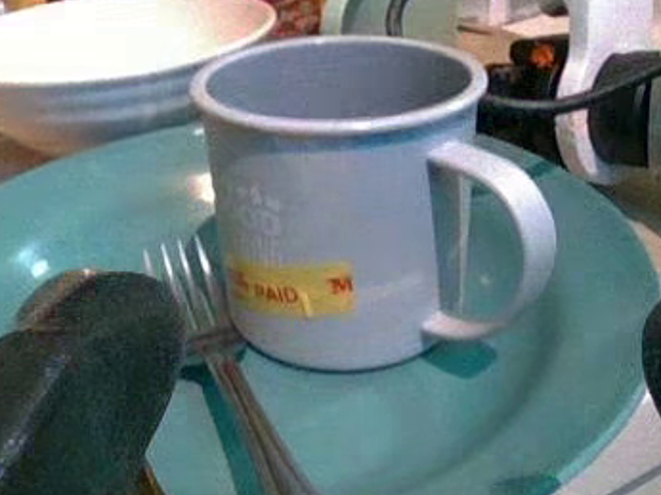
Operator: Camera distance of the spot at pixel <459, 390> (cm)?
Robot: 21.8 cm
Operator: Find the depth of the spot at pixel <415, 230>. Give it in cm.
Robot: 20.9 cm
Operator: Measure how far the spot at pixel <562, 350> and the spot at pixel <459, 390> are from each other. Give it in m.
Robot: 0.031 m
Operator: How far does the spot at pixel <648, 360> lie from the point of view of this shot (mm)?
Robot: 103 mm
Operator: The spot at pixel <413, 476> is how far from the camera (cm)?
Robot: 19.2 cm
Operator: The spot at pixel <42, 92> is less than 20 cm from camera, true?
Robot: no
